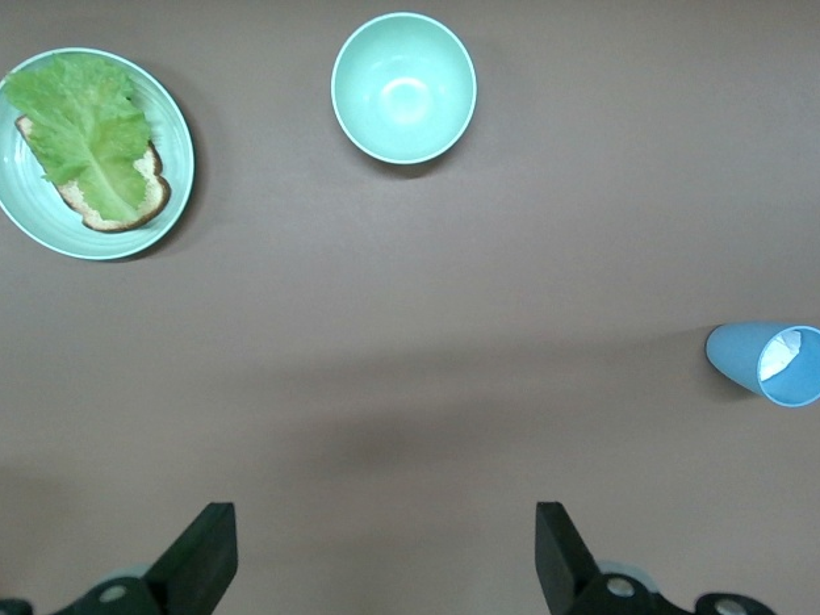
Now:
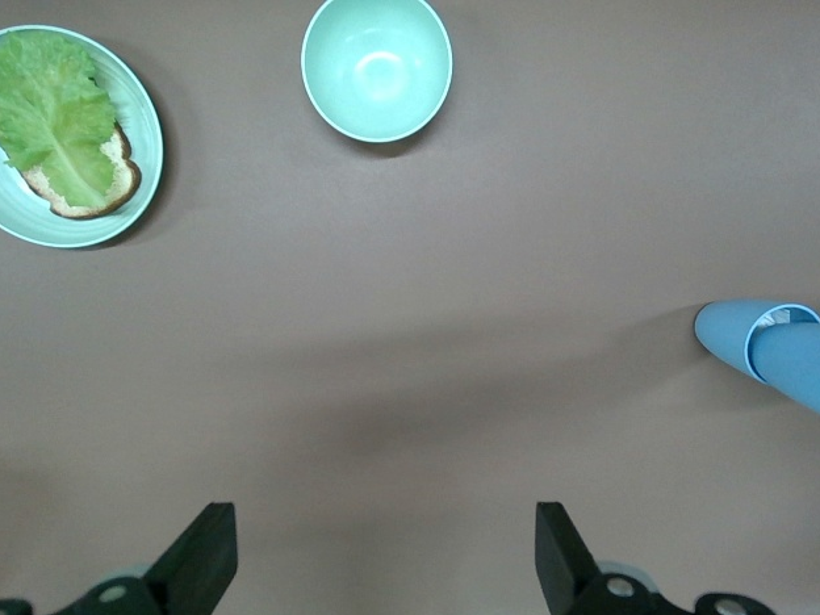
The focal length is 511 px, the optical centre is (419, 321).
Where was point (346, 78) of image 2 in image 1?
[372, 101]
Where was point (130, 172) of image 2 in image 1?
[161, 188]
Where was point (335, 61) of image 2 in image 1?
[362, 85]
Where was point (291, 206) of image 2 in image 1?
[315, 224]
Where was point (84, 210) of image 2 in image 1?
[115, 224]
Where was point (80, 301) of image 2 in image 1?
[106, 312]
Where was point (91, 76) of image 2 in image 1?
[128, 96]
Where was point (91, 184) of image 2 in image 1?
[124, 199]
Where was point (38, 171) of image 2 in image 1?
[73, 186]
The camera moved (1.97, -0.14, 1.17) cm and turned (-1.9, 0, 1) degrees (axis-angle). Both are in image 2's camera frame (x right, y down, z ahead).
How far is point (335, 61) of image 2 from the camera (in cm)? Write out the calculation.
Same point in image 1: (362, 85)
Lens distortion: small
Corrected for the turn = (362, 85) rotated by (1.9, 0, -1) degrees = (357, 65)
Shift in x = 357 − 335 = 22 px
Pixels from centre = 357 − 419 = -62 px
Depth = (focal length × move right − pixels from centre × move ahead) / shift = (511 × 1.97 − (-62) × 1.17) / 22 = (1006.67 − (-72.54)) / 22 = 1079.21 / 22 = 49.1 cm
